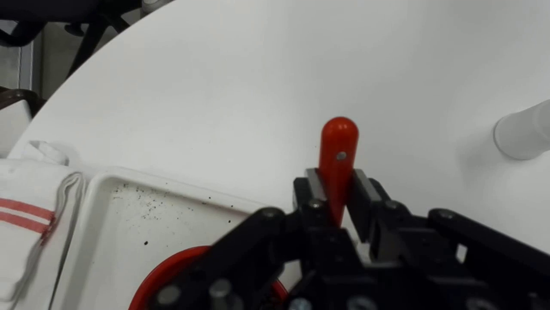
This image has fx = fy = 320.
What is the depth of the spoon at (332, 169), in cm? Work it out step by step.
Real size ≈ 1.7 cm
Edges: (318, 167), (352, 172)
Size in the image = √((352 - 318)² + (172 - 167)²) = 34 px
Distance from the camera = focal length · real size / size in the image = 320 · 1.7 / 34 = 16.0 cm
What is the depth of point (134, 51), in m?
0.412
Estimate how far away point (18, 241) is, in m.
0.327
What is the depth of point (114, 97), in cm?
40.5
